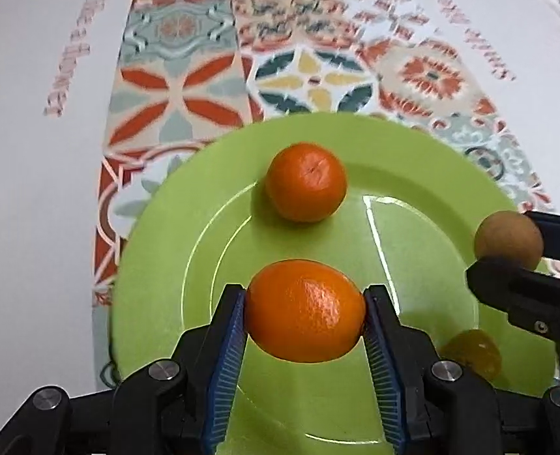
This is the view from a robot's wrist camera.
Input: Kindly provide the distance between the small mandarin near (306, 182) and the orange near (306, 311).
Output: about 9.5 cm
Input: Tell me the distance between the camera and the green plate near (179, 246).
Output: about 19.2 cm
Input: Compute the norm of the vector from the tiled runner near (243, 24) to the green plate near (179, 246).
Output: about 22.4 cm
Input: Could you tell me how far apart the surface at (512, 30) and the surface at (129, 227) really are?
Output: about 43.2 cm
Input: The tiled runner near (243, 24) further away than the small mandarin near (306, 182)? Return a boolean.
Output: true
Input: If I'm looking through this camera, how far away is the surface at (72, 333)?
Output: about 18.2 cm
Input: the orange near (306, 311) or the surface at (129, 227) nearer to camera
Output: the orange near (306, 311)
